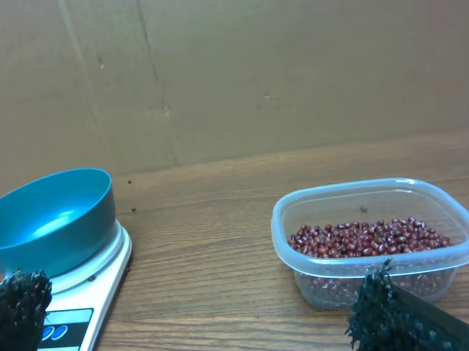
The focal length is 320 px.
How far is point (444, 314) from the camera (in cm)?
6.8
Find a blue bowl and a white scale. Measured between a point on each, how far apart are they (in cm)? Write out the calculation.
Blue bowl: pixel (63, 206), depth ≈ 44.6 cm
White scale: pixel (85, 288), depth ≈ 34.1 cm
Offset in the image plane ≈ 10.5 cm
Depth offset = 44.6 − 34.1 = 10.5 cm
Total distance = √(offset in the image plane² + depth offset²) = √(10.5² + 10.5²) = 14.8 cm
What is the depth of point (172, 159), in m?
0.642
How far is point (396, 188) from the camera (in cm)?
31.6
